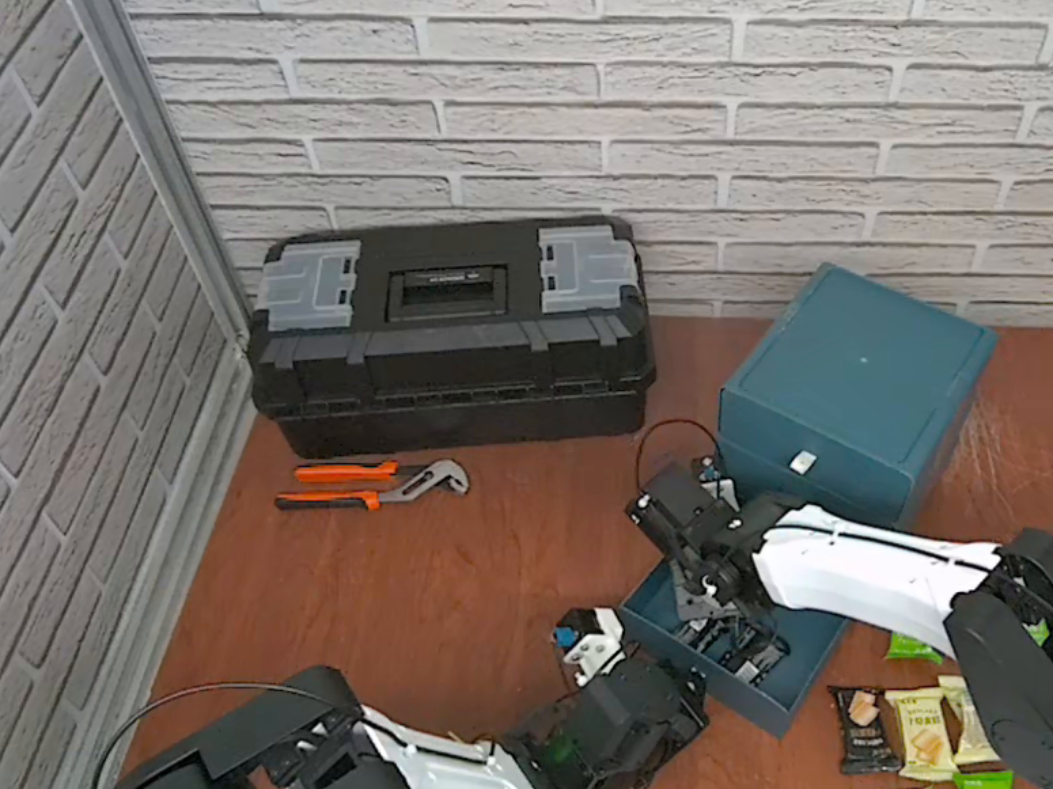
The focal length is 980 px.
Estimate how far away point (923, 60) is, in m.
0.996
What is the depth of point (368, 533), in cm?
104.5
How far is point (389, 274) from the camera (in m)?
1.030
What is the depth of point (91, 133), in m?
0.953
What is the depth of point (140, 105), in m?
1.003
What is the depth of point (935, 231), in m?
1.162
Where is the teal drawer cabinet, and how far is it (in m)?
(856, 391), 0.878 m
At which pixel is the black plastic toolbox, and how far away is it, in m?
(428, 336), 0.987 m
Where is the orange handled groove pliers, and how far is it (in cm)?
(389, 480), 107.3 cm
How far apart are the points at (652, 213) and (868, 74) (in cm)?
28.3
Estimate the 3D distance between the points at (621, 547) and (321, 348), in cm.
36.5
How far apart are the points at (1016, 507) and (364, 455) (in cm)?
71.7
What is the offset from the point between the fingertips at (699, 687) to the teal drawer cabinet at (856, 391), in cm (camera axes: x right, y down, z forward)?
14.0, -27.1, -2.5
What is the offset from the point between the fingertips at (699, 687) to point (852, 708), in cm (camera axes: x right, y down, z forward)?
14.2, 2.0, 0.5
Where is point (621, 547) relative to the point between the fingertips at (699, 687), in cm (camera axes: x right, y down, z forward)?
-7.7, -11.2, 13.3
